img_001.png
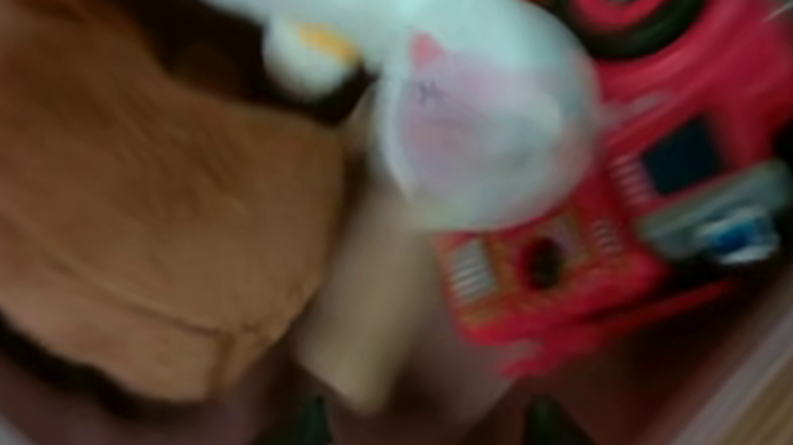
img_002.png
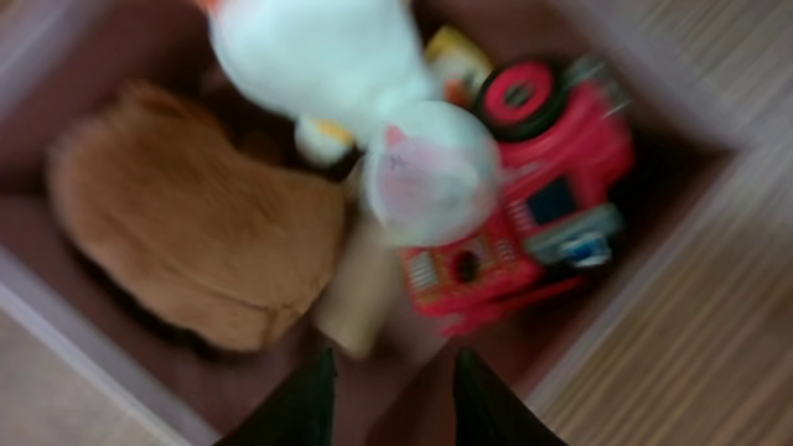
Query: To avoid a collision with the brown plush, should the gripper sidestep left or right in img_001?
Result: right
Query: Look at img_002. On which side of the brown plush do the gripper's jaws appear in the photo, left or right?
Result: right
